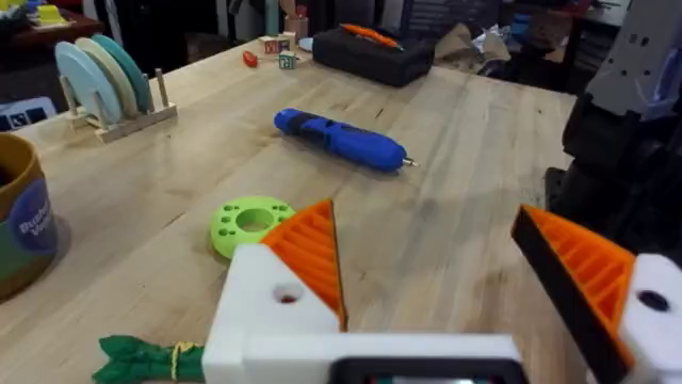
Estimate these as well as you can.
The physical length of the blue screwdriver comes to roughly 9 inches.
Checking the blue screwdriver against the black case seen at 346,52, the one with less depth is the blue screwdriver.
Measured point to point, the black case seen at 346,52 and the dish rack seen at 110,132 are 19 inches apart.
